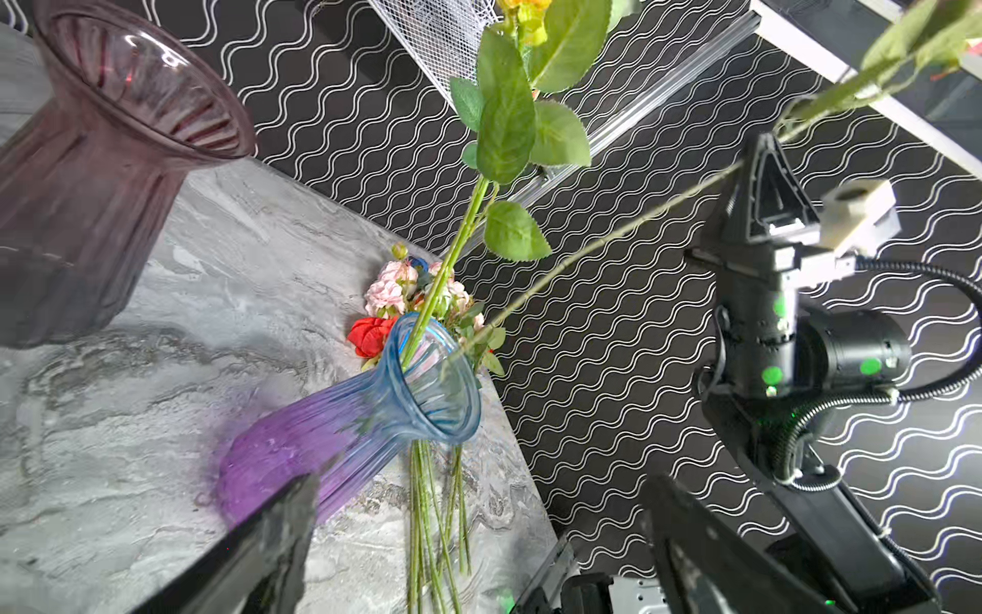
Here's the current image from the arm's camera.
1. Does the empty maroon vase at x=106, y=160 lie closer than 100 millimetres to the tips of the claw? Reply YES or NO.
NO
